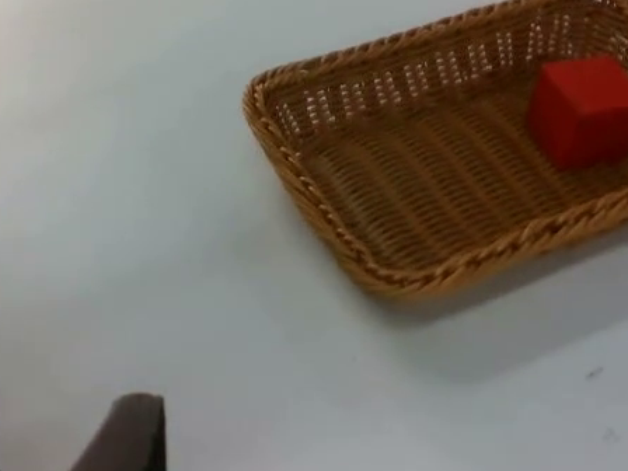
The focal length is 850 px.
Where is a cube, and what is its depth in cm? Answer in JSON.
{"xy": [589, 111], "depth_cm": 53.0}
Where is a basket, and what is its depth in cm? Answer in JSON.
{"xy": [414, 175], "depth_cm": 57.3}
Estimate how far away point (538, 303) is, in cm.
51.7
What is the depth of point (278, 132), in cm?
53.0
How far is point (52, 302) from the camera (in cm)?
53.1
